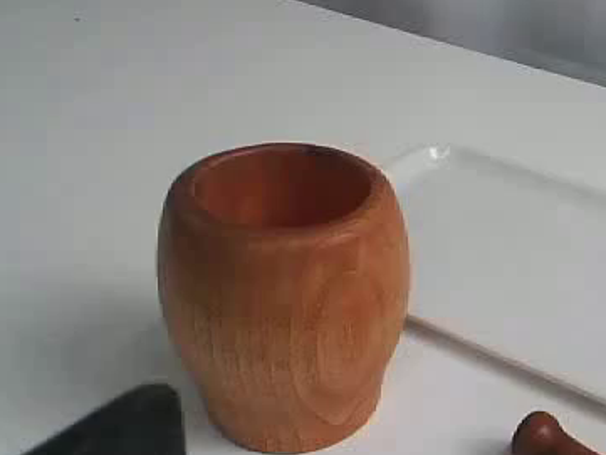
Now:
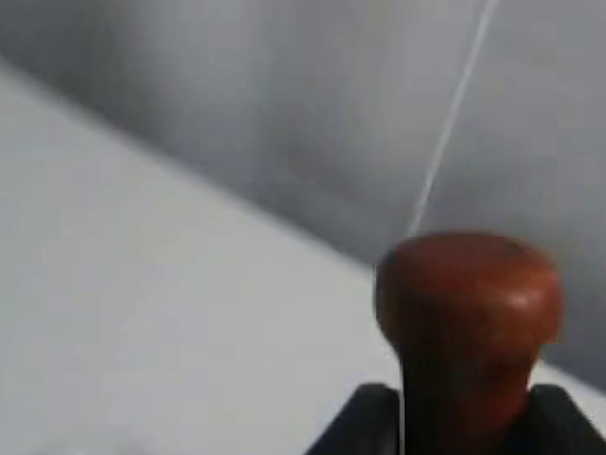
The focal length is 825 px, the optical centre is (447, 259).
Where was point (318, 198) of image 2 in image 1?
[552, 64]
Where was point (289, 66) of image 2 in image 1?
out of view
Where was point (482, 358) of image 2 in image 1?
moved
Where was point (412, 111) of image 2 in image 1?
out of view
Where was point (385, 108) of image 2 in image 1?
out of view
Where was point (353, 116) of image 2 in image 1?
out of view
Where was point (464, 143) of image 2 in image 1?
out of view
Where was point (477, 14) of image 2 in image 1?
out of view
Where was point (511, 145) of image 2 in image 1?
out of view
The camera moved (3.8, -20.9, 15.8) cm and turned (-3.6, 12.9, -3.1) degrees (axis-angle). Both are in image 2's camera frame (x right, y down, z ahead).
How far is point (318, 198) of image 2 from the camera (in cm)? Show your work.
Same point in image 1: (552, 64)
Lens distortion: small
With the camera's turn undone = (552, 64) rotated by (3.6, -12.9, 3.1) degrees = (378, 10)
Shift in y = 10 - 198 = -188 px
Pixels from centre = 10 - 259 = -249 px
Depth = (focal length · move down - pixels from centre · move ahead) / shift = (825 · (-20.9) - (-249) · 15.8) / (-188) = (-17242.5 - (-3934.2)) / (-188) = -13308.3 / (-188) = 70.8 cm
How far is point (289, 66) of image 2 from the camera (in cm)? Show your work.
Same point in image 1: out of view, so can't triangulate
Estimated depth ≈ 65.6 cm
